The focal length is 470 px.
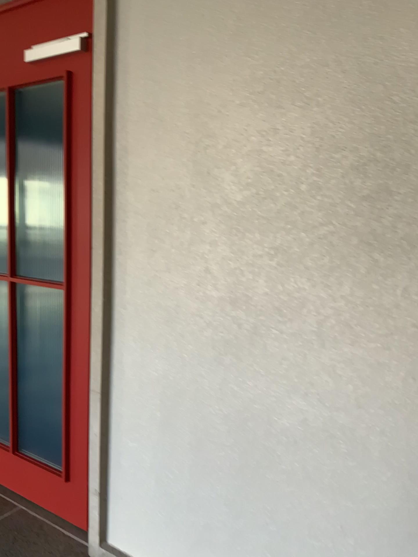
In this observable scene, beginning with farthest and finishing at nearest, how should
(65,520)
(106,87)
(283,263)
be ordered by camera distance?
(65,520)
(106,87)
(283,263)

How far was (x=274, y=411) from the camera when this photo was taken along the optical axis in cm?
149

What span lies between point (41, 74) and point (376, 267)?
1625 millimetres

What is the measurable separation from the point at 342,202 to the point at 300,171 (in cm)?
16

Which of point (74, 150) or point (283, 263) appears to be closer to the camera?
point (283, 263)

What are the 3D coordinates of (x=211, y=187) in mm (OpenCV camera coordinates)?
(4, -298, 1551)

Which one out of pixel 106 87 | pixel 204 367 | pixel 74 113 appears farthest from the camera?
pixel 74 113

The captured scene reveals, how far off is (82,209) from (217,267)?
725 mm

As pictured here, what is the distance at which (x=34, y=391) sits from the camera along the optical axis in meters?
2.47

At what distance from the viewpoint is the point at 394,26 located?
1.21 meters

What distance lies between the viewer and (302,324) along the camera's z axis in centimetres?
141

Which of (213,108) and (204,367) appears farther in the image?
(204,367)

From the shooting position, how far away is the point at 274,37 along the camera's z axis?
4.55 ft

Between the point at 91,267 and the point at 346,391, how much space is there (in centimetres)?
112

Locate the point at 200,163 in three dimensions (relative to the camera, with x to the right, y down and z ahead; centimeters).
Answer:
(-3, -38, 156)

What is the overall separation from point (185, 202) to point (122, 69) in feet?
1.84

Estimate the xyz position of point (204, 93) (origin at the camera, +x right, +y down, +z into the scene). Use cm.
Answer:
(-2, -60, 153)

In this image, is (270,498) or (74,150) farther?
(74,150)

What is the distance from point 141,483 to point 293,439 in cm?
71

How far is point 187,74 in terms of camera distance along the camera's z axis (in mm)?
1560

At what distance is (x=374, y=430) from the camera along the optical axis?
4.32ft

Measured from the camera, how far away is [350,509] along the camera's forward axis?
137 cm

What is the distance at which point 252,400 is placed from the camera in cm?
152
